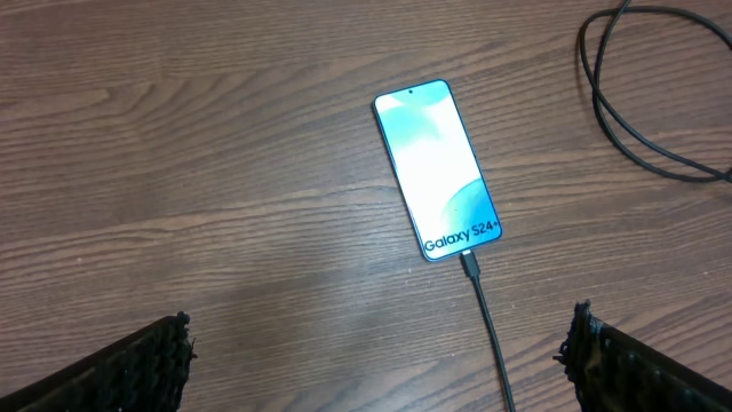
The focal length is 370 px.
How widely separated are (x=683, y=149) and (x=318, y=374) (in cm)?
41.4

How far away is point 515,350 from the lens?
0.32 m

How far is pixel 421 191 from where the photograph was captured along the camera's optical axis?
330mm

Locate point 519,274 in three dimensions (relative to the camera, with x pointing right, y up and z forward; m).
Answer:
(0.138, -0.061, 0.334)

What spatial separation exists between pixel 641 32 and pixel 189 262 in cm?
50.0

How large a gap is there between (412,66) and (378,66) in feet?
0.11

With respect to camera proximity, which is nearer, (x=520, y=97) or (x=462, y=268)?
(x=462, y=268)

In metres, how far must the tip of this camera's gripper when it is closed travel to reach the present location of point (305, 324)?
0.23

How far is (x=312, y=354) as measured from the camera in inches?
12.08

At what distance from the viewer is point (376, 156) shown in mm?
339

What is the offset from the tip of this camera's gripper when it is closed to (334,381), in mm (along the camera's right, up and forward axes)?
(-26, -110, 210)

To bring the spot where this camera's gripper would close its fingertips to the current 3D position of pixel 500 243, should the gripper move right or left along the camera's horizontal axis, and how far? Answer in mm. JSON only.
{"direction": "right", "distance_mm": 122}

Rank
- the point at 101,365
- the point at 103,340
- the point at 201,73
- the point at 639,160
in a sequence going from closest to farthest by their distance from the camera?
1. the point at 101,365
2. the point at 103,340
3. the point at 201,73
4. the point at 639,160

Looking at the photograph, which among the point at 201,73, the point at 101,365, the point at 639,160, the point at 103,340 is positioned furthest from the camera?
the point at 639,160

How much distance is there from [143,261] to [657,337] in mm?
458

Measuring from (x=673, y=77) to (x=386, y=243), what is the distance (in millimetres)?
349

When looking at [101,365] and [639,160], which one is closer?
[101,365]

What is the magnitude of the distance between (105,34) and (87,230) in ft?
0.58

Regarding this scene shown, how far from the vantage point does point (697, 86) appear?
384mm

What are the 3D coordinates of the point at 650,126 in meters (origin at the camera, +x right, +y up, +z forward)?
(0.286, 0.081, 0.371)

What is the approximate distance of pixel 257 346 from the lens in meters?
0.30

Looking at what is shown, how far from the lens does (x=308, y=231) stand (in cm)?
32.2

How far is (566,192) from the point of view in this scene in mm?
351

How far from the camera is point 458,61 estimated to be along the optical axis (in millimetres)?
362

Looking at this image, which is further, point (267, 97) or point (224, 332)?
point (267, 97)

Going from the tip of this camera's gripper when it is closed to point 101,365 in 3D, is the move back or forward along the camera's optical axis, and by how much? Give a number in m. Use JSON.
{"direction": "back", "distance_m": 0.031}

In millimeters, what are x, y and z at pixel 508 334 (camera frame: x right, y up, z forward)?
(124, -112, 325)
